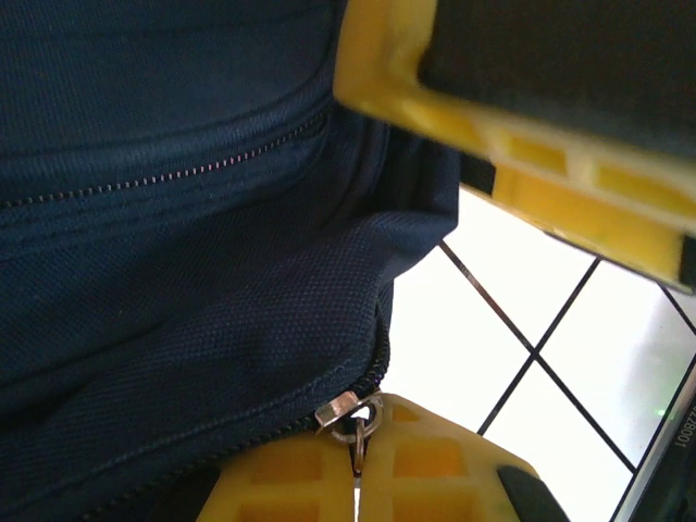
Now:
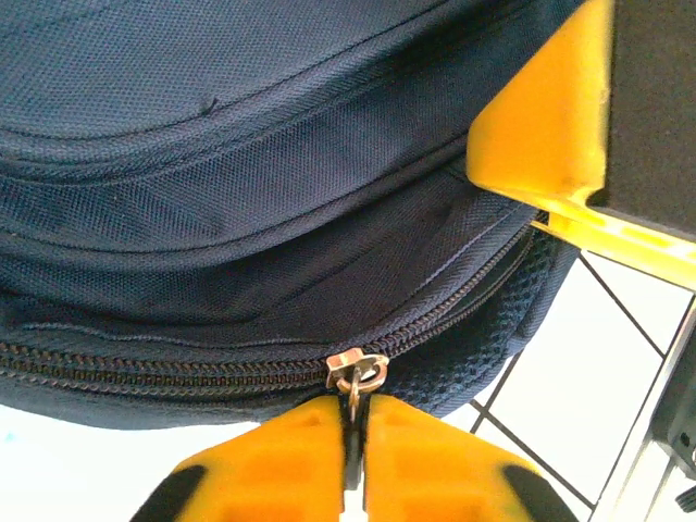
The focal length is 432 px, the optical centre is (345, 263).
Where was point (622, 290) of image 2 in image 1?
[586, 397]
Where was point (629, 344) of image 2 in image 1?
[593, 456]
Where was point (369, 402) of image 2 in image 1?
on the gripper
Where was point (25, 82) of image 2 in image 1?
out of view
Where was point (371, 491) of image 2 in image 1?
on the gripper
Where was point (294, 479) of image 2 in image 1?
on the gripper
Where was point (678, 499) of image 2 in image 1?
out of view
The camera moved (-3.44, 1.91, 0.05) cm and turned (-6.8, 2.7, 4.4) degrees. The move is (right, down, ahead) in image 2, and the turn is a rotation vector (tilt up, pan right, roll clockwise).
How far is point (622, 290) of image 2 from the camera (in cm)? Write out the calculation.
Match in image 1: (586, 397)
Lens distortion: small
Corrected for the turn = (586, 397) rotated by (6.8, -2.7, -4.4) degrees = (561, 323)
Shift in x = 561 - 622 = -61 px
Pixels from centre = 561 - 345 = 216 px
Depth = (focal length * move right - pixels from centre * move ahead) / shift = (432 * (-3.44) - 216 * 0.05) / (-61) = (-1486.08 - 10.8) / (-61) = -1496.88 / (-61) = 24.5 cm
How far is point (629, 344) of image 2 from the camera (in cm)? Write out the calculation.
Match in image 1: (593, 456)
Lens distortion: small
Corrected for the turn = (593, 456) rotated by (6.8, -2.7, -4.4) degrees = (568, 376)
Shift in x = 568 - 629 = -61 px
Pixels from centre = 568 - 345 = 223 px
Depth = (focal length * move right - pixels from centre * move ahead) / shift = (432 * (-3.44) - 223 * 0.05) / (-61) = (-1486.08 - 11.15) / (-61) = -1497.23 / (-61) = 24.5 cm
